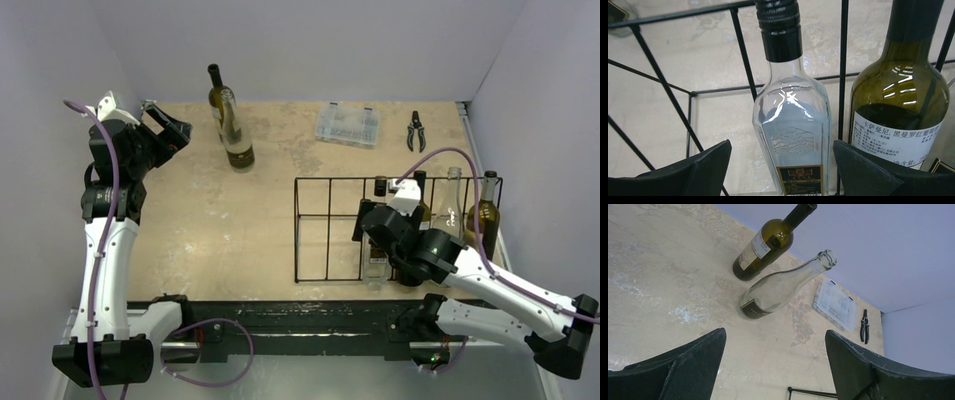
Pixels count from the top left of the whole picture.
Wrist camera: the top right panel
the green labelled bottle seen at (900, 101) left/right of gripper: right
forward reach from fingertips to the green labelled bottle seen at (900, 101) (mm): 13
